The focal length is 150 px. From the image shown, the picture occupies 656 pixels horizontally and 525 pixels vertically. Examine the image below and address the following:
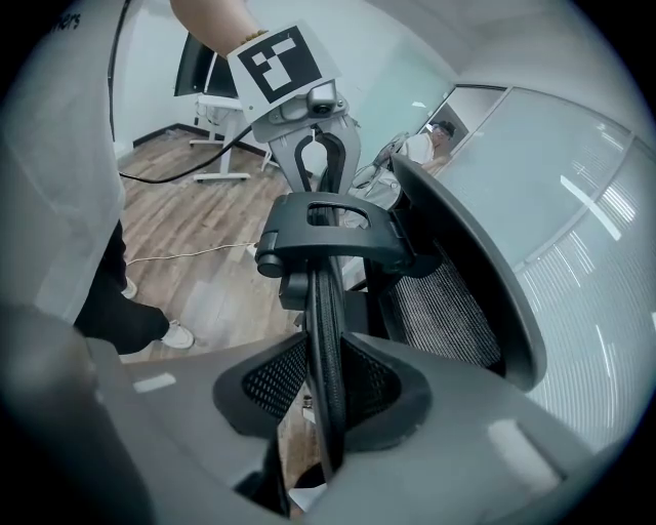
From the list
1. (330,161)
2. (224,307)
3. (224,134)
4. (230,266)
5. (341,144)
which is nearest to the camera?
(341,144)

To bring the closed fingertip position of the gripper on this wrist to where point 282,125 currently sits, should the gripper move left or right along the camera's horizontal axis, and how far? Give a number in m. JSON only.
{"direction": "left", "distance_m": 0.041}

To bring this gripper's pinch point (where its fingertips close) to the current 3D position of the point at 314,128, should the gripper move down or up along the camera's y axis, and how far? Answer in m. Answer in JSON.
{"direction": "up", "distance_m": 0.202}

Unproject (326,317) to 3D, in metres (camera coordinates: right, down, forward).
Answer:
(-0.002, 0.038, 0.101)

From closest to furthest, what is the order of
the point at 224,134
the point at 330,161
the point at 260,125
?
the point at 260,125, the point at 330,161, the point at 224,134

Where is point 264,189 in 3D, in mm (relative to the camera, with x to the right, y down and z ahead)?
(-794, -891, 1755)

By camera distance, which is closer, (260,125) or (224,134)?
(260,125)

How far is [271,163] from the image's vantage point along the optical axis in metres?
2.105

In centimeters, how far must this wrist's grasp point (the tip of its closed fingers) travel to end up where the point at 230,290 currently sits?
110.8

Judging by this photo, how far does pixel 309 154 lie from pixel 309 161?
117 millimetres

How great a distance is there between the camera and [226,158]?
4.164 feet

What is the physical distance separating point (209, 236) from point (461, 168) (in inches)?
92.98

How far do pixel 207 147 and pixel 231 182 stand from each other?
1021 millimetres

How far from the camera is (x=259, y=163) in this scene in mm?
2026

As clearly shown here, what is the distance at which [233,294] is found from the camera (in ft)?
3.159

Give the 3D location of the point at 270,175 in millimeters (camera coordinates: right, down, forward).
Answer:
(-834, -1208, 1972)

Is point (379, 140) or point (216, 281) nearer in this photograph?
point (216, 281)

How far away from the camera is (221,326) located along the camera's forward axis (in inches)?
32.21

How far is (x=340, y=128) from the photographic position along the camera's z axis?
0.140 meters

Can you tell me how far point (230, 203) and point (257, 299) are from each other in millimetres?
1032

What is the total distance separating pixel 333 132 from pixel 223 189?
5.963 ft

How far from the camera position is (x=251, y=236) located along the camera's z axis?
1.300m

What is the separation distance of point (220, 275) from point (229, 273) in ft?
0.201

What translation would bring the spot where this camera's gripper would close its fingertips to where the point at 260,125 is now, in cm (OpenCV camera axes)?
(-6.4, -19.4, 1.8)

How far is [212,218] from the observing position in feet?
3.828

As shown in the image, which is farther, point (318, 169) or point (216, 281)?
point (318, 169)

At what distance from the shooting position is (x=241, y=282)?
1.043 metres
